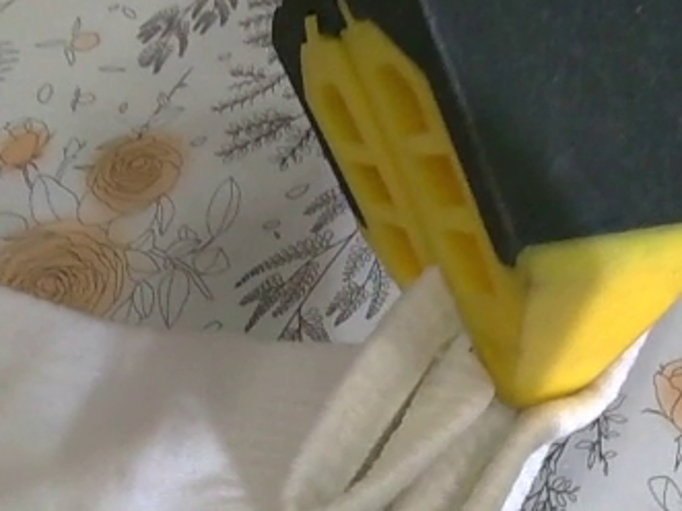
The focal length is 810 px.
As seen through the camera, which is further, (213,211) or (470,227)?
(213,211)

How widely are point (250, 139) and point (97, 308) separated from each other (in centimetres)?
6.7

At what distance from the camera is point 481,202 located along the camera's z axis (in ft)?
0.309

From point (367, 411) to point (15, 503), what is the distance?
9.3cm

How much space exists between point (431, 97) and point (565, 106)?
1.6 centimetres

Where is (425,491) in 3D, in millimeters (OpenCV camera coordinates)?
(12, 33, 109)

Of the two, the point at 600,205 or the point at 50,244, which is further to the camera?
the point at 50,244

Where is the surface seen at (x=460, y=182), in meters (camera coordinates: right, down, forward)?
(0.014, -0.009, 0.096)

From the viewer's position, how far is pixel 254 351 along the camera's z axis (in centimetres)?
17.9

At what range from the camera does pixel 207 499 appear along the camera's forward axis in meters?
0.159

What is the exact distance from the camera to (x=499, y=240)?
0.312 feet

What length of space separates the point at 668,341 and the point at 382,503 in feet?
0.357

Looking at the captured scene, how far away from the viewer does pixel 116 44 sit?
0.891 feet

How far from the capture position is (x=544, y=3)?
89 mm

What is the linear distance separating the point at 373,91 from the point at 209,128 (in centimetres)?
14.8

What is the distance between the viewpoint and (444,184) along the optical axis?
4.10 inches

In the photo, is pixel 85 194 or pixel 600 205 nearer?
pixel 600 205

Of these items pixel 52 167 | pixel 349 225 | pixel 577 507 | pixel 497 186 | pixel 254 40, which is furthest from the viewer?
pixel 254 40

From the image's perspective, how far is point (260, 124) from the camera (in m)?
0.243

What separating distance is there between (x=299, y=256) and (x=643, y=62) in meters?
0.128

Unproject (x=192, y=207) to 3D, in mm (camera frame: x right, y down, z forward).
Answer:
(-40, -13, 226)

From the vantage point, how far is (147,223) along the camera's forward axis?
22.3cm

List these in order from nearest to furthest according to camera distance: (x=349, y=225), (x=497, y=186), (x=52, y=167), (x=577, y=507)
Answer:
(x=497, y=186), (x=577, y=507), (x=349, y=225), (x=52, y=167)
